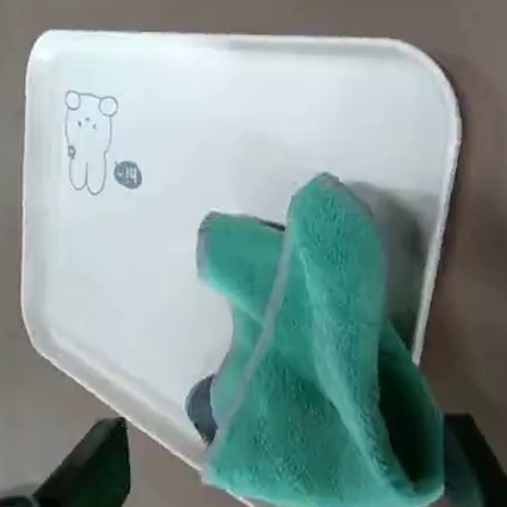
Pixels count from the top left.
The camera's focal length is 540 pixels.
Query: how much do i slide the jaws over and up or down so they're lined up on the green cloth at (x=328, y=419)
Use millimetres.
Result: That's 11 mm right and 14 mm down.
Query: How far forward must the end effector still travel before its fingertips draw even with the green cloth in millimetres?
Result: About 29 mm, forward only.
